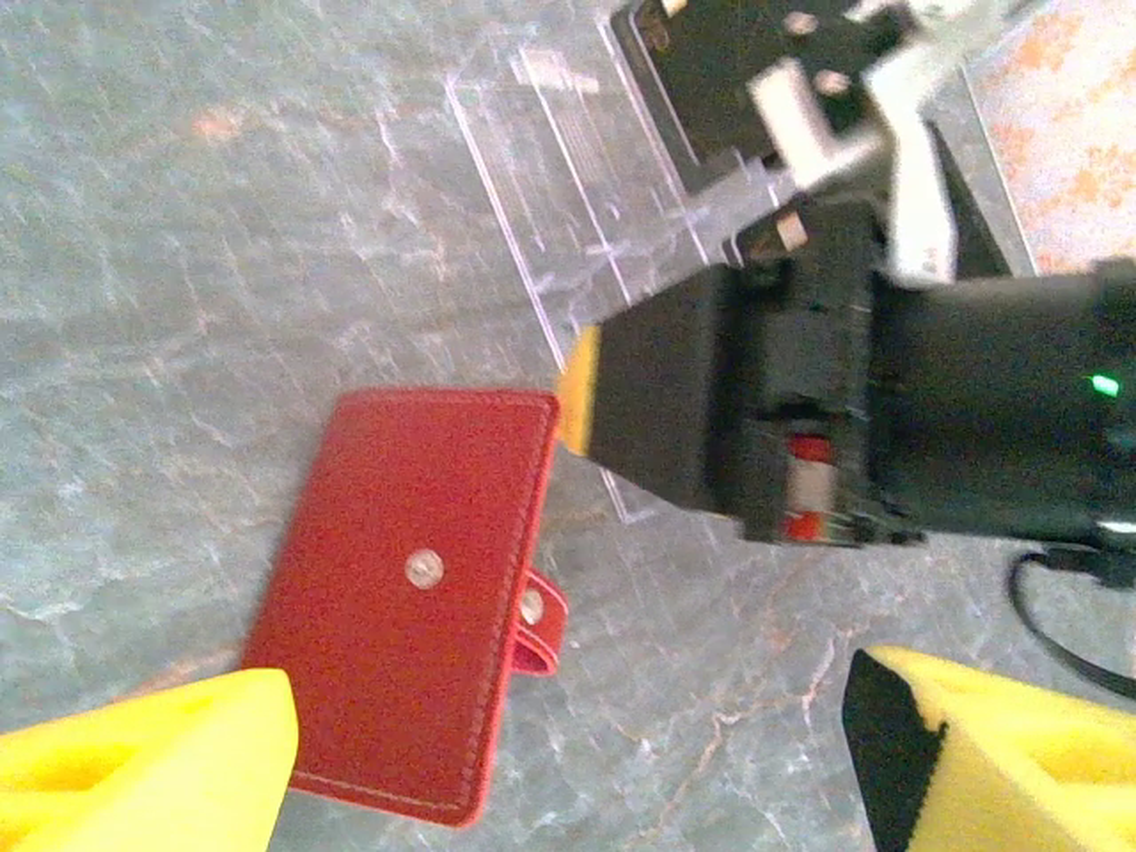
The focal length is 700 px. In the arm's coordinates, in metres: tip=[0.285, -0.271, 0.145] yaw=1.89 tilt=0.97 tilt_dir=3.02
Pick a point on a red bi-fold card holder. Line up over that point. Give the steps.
Red bi-fold card holder: pixel (403, 611)
Where the gripper would land: (380, 698)
Error right in the picture ≈ 0.005 m
Error up in the picture ≈ 0.021 m
Picture right, in the arm's axes = (cos(yaw), sin(yaw)) = (cos(1.89), sin(1.89)) = (-0.314, 0.949)
Picture up, in the arm's axes = (-sin(yaw), cos(yaw)) = (-0.949, -0.314)
Move = error right * picture right + error up * picture up = 0.005 * (-0.314, 0.949) + 0.021 * (-0.949, -0.314) = (-0.021, -0.002) m
Target = tip + move = (0.285, -0.271) + (-0.021, -0.002) = (0.264, -0.273) m
Length of the move = sqrt((-0.021)^2 + (-0.002)^2) = 0.021 m
Lined up before moving (within 0.02 m)? 0.021 >= 0.02, so no
